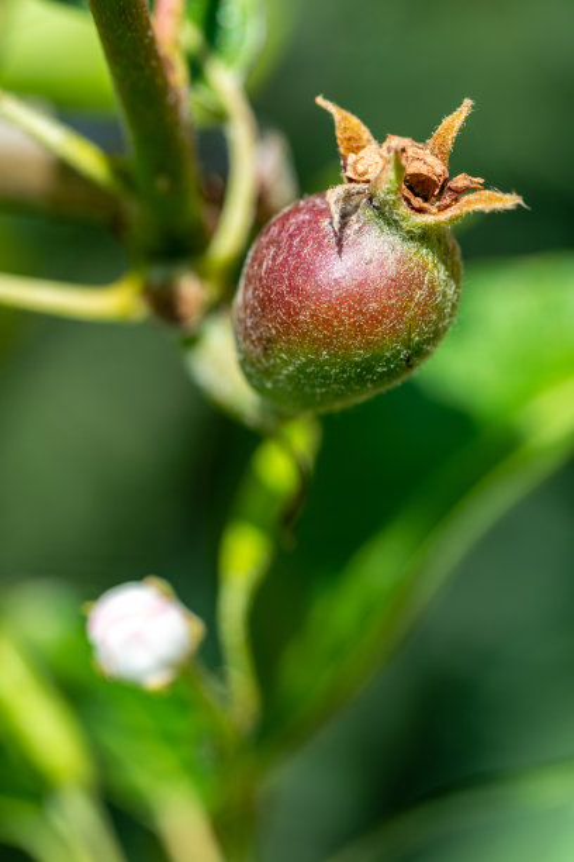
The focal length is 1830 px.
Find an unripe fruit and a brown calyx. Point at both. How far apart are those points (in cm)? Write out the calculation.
Unripe fruit: pixel (358, 271), depth ~ 12.0 cm
Brown calyx: pixel (415, 164), depth ~ 11.8 cm
Difference in the image plane ~ 0.8 cm
Depth difference = 12.0 - 11.8 = 0.2 cm
Distance = sqrt(difference in the image plane**2 + depth difference**2) = sqrt(0.8**2 + 0.2**2) = 0.8 cm
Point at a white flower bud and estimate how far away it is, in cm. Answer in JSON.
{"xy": [142, 633], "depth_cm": 15.1}
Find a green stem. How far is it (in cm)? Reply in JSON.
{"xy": [258, 552], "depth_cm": 15.7}
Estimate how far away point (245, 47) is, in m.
0.158
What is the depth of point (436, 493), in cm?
16.7
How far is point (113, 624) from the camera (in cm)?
15.4
